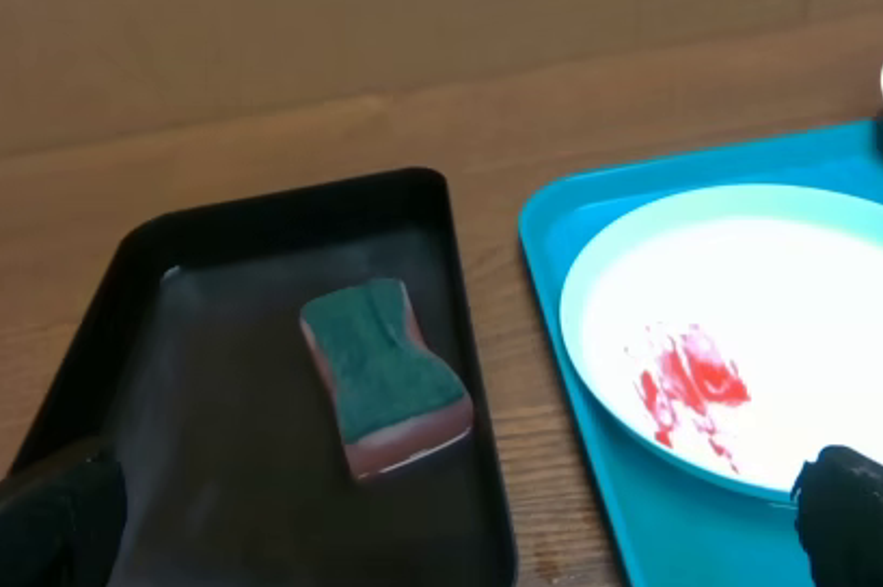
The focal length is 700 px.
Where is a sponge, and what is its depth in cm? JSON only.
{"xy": [402, 402], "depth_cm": 28.3}
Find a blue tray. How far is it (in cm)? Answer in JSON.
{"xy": [713, 560], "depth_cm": 23.9}
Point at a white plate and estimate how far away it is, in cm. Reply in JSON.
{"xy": [862, 322], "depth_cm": 31.2}
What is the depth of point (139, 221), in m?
0.50
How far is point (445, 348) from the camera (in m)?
0.34
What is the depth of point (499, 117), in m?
0.55
